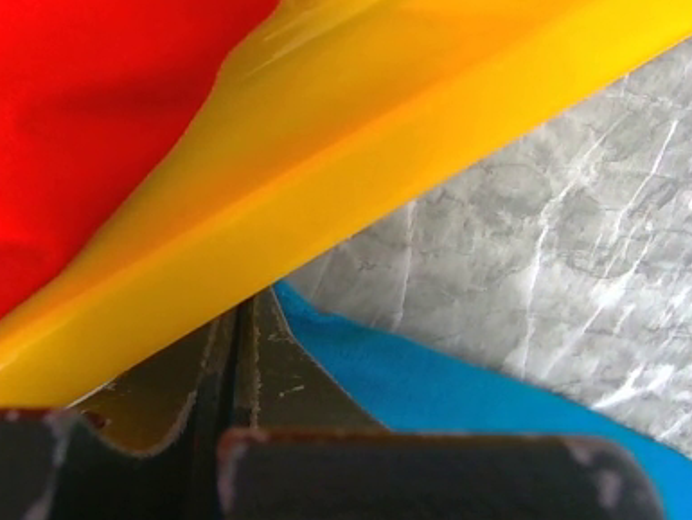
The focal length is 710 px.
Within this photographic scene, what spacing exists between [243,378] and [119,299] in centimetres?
2.0

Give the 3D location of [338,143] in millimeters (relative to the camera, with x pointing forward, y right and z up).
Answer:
(85, -1, 14)

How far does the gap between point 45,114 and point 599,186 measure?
12.7 centimetres

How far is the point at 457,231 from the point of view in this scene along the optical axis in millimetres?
163

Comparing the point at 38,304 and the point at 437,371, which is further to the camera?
the point at 437,371

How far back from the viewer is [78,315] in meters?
0.082

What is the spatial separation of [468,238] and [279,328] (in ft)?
0.216

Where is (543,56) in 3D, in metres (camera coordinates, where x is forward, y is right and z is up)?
(0.087, 0.024, 0.025)

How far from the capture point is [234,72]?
13.4 centimetres

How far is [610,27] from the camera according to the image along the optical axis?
0.088m

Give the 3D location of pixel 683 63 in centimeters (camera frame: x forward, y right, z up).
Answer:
(16.5, 7.6, 4.5)

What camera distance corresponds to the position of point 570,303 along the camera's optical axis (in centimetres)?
17.8

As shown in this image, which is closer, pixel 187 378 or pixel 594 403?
pixel 187 378

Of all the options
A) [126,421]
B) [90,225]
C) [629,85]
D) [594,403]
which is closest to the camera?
[126,421]

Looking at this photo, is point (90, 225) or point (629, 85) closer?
point (90, 225)

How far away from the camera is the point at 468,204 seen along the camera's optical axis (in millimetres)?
162

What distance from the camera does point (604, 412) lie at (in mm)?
192

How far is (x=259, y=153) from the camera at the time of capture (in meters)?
0.112

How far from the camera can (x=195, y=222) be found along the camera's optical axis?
8.6cm

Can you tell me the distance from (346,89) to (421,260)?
2.11 inches

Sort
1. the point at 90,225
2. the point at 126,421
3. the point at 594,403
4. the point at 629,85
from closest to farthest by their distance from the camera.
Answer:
1. the point at 126,421
2. the point at 90,225
3. the point at 629,85
4. the point at 594,403

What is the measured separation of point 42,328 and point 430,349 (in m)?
0.105
